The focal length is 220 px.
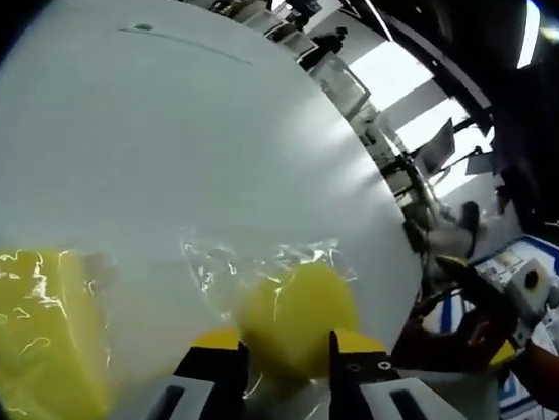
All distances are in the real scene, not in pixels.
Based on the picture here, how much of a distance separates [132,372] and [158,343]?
0.082 ft

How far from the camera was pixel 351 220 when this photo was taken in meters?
0.310

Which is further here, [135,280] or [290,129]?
[290,129]

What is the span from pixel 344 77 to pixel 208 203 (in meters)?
1.337

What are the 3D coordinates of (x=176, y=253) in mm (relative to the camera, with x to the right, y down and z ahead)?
(-65, 26, 122)

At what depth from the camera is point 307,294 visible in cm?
11.5

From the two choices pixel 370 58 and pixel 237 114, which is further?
pixel 370 58

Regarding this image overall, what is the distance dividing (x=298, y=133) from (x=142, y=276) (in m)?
0.304

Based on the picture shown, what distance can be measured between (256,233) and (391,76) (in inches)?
198.39

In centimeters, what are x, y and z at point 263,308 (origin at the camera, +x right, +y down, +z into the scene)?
(-0.9, 5.1, 10.4)

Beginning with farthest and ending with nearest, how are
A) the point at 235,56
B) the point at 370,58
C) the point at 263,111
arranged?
the point at 370,58, the point at 235,56, the point at 263,111

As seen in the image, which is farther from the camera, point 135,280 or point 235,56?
point 235,56

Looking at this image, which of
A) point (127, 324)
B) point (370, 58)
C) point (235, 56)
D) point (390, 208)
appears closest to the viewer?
point (127, 324)

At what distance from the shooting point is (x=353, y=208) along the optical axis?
0.335 m

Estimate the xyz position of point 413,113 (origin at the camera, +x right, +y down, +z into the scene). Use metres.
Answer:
(2.620, -1.998, 3.376)

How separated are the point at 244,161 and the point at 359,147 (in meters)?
0.506

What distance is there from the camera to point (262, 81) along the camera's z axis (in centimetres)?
35.8

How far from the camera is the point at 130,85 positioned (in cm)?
14.8

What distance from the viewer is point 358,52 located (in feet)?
12.549

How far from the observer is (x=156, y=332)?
0.089m

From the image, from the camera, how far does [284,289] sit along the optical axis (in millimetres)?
110

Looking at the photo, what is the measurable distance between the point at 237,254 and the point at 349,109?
139.6 cm

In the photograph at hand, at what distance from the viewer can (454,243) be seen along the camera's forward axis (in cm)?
107.6
